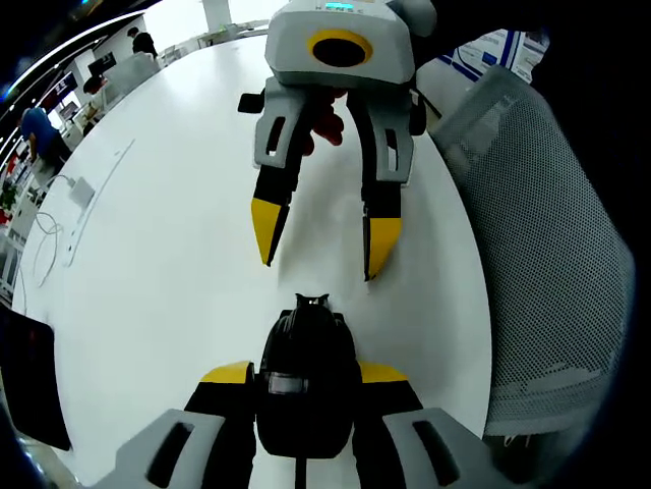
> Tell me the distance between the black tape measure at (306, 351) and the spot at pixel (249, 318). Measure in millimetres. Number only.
99
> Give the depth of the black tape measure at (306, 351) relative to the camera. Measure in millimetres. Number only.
82
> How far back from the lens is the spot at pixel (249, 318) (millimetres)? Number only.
167
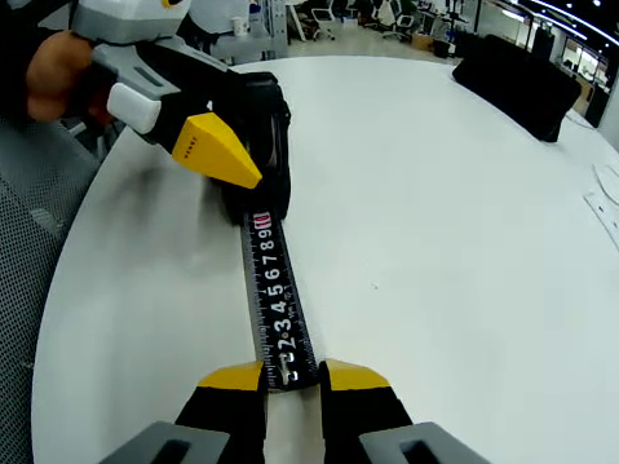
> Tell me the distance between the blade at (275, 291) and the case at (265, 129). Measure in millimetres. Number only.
88
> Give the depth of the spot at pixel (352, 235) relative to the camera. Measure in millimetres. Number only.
176
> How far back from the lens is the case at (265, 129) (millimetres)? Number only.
145
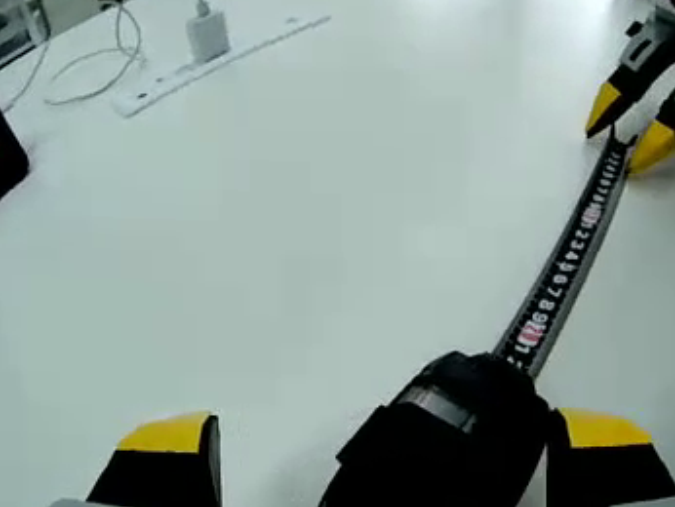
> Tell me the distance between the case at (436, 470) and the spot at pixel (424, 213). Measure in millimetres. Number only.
191
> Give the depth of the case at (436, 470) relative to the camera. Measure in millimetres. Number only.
80
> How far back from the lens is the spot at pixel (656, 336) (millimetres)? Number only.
178
